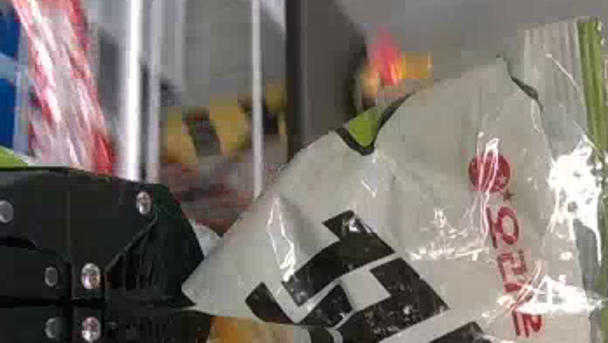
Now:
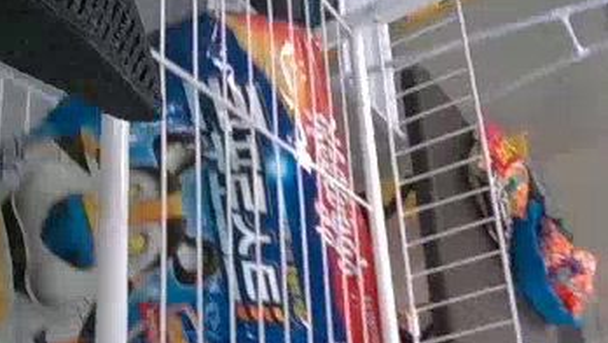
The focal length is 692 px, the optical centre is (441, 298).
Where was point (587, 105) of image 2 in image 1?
[500, 34]
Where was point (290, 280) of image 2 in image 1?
out of view
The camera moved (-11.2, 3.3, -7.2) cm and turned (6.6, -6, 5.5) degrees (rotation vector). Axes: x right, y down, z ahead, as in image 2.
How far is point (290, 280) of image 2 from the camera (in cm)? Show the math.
Match in image 1: out of view, so can't triangulate
Estimated depth ≈ 48.3 cm
